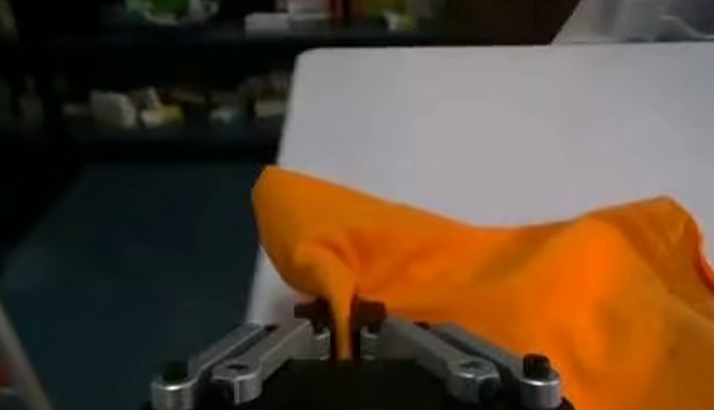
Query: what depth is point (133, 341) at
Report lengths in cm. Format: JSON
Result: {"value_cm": 125.8}
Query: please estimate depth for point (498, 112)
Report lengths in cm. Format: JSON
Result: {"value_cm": 50.2}
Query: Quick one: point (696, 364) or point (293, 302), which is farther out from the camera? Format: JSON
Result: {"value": "point (293, 302)"}
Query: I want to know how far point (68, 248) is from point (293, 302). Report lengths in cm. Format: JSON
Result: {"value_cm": 143.7}
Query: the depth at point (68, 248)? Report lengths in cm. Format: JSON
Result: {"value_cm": 151.2}
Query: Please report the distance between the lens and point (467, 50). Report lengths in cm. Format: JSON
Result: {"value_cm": 62.0}
